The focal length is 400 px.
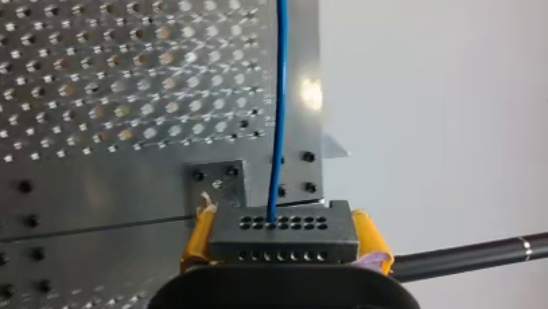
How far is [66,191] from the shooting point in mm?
343

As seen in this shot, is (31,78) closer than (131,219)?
Yes

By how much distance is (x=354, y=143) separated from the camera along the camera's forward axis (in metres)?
0.405

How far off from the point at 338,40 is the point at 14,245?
334 millimetres

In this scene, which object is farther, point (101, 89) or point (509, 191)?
point (509, 191)

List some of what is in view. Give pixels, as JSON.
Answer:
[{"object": "connector", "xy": [283, 233]}]

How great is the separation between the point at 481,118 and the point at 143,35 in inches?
13.52

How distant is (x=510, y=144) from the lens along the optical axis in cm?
44.4

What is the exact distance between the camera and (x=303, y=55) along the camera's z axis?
358 mm

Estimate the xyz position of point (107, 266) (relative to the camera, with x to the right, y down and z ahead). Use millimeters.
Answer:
(-149, 100, 361)

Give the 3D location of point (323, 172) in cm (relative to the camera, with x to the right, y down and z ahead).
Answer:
(5.0, 1.8, 40.5)

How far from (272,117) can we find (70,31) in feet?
0.572

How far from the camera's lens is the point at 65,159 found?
1.109ft

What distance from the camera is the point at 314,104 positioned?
36.8cm

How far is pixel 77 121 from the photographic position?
33.4 centimetres

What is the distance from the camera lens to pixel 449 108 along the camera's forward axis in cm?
41.8

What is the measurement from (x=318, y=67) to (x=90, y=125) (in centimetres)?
19.9
